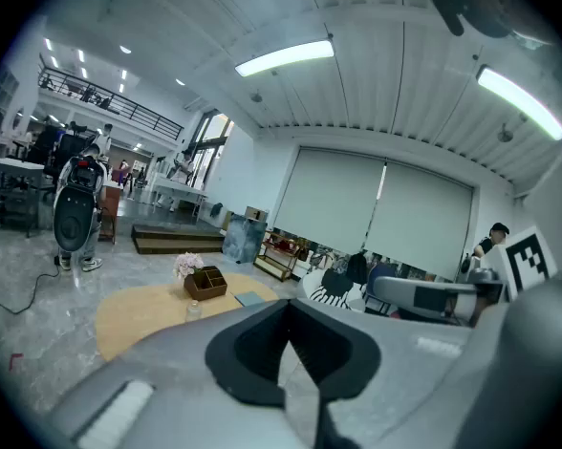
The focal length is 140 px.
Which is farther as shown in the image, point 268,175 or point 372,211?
point 268,175

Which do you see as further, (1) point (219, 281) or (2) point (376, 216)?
(2) point (376, 216)

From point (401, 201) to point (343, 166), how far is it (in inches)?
45.26

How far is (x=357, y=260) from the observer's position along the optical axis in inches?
81.34

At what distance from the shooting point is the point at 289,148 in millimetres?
2665

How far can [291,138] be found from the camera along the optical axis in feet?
8.703

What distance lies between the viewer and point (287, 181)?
277.9 cm

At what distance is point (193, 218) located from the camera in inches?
123.37

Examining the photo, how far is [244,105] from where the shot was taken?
89.65 inches

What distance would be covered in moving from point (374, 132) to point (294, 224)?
2.126 metres

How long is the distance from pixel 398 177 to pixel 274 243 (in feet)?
8.172

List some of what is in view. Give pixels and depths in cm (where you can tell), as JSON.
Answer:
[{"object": "jar", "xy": [193, 310], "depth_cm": 47.2}, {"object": "table", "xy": [137, 312]}]

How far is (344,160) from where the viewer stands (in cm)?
236.5

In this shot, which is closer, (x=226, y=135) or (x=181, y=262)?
(x=181, y=262)

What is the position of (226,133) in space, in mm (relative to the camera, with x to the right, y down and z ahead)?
(-1755, -2959, 4094)

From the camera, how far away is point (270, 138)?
114.15 inches

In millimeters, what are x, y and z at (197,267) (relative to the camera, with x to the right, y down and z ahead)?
(-403, 204, 628)

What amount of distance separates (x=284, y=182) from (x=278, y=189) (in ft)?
0.609
